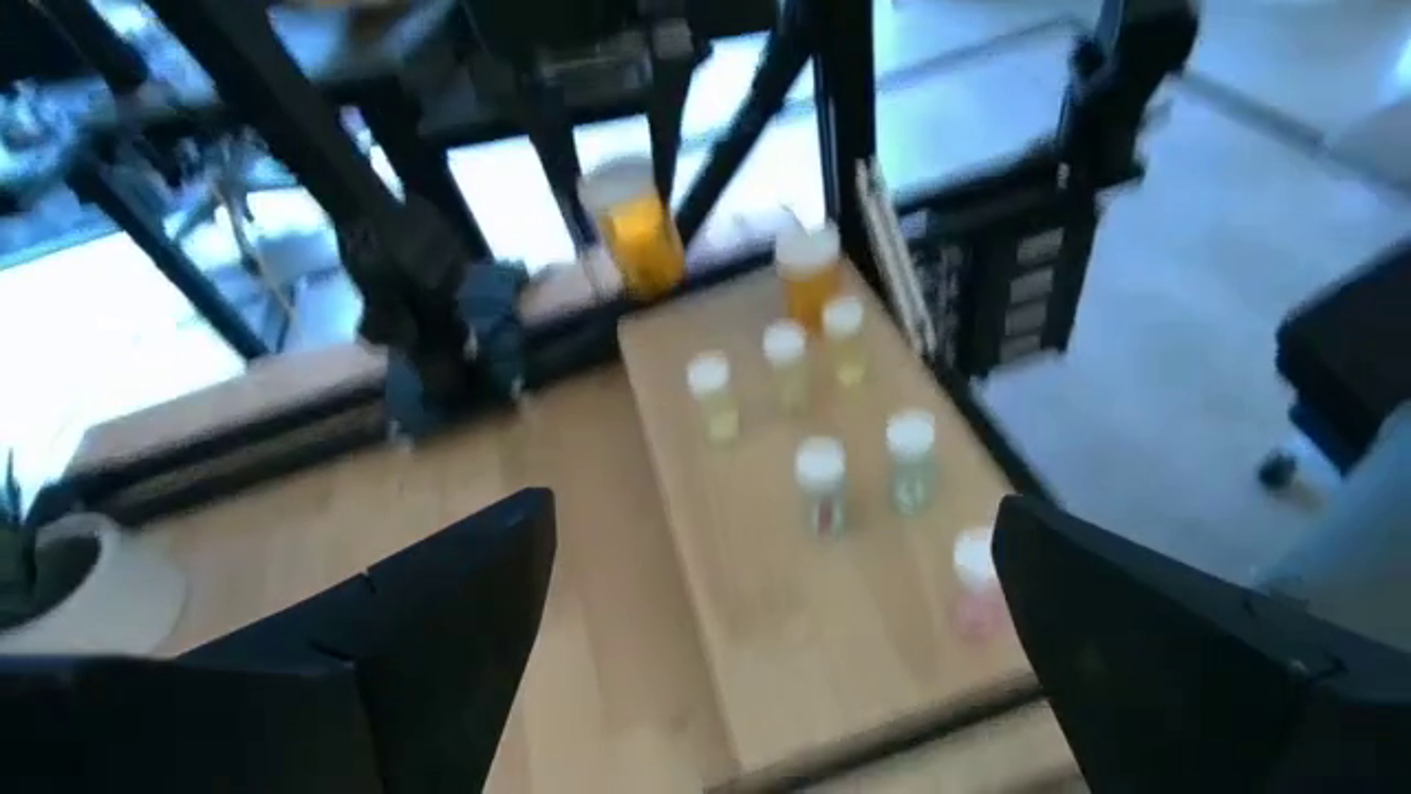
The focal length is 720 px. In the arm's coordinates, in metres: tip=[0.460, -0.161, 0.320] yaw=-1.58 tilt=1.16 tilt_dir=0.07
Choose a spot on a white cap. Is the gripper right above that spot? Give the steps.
White cap: pixel (821, 462)
Spot straight below the gripper: below the image
Offset right in the image ≈ 0.011 m
Offset up in the image ≈ 0.188 m
Image right, in the arm's axes = (cos(yaw), sin(yaw)) = (cos(-1.58), sin(-1.58)) = (-0.009, -1.000)
Image up, in the arm's axes = (-sin(yaw), cos(yaw)) = (1.000, -0.009)
Move = offset right * image right + offset up * image up = 0.011 * (-0.009, -1.000) + 0.188 * (1.000, -0.009) = (0.188, -0.013) m
New position = tip + move = (0.460, -0.161) + (0.188, -0.013) = (0.648, -0.174) m
Length of the move = sqrt(0.188^2 + (-0.013)^2) = 0.188 m
Lined up (within 0.02 m)? 0.188 >= 0.02, so no
